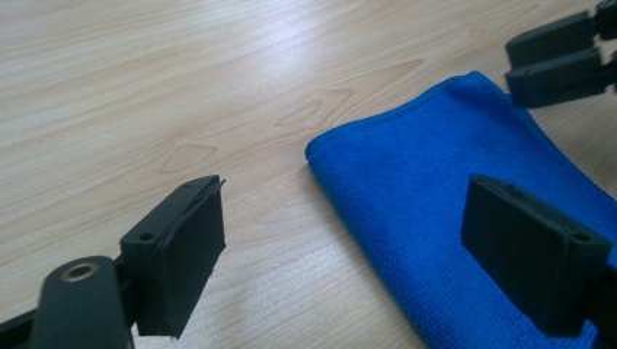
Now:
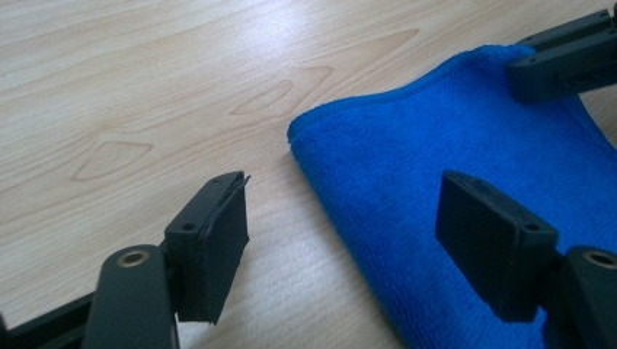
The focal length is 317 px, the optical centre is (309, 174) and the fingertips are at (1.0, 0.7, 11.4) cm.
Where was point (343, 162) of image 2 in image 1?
[349, 173]
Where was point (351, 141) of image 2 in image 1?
[355, 157]
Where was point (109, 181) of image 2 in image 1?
[187, 174]
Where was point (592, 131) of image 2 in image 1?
[546, 143]
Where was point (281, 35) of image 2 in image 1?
[312, 63]
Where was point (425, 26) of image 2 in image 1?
[429, 57]
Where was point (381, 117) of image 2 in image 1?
[379, 136]
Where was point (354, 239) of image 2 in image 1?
[359, 231]
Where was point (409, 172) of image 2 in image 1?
[400, 179]
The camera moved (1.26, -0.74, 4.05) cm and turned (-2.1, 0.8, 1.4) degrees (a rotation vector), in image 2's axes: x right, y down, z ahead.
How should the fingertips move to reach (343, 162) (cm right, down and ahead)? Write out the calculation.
In image 1: (349, 173)
Lens distortion: small
Without the rotation = (349, 173) rotated by (2.1, -0.8, -1.4) degrees = (344, 160)
Disparity in y = 160 - 162 = -2 px, too small to triangulate
Depth by eye ≈ 12.4 cm
Right of the camera = (x - centre x) × depth / focal length = (343 - 309) × 12.4 / 317 = 1.3 cm
Down from the camera = (y - centre y) × depth / focal length = (162 - 174) × 12.4 / 317 = -0.5 cm
From the fingertips = (right, down, depth) - fingertips = (1.3, -0.5, 12.4) - (1.0, 0.7, 11.4) = (0.3, -1.2, 1.0) cm
Between the fingers? maybe
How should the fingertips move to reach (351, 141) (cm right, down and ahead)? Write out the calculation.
In image 1: (355, 157)
Lens distortion: small
Without the rotation = (355, 157) rotated by (2.1, -0.8, -1.4) degrees = (350, 144)
Disparity in y = 144 - 141 = 3 px, too small to triangulate
Depth by eye ≈ 12.8 cm
Right of the camera = (x - centre x) × depth / focal length = (351 - 309) × 12.8 / 317 = 1.7 cm
Down from the camera = (y - centre y) × depth / focal length = (141 - 174) × 12.8 / 317 = -1.3 cm
From the fingertips = (right, down, depth) - fingertips = (1.7, -1.3, 12.8) - (1.0, 0.7, 11.4) = (0.7, -2.0, 1.4) cm
Between the fingers? no
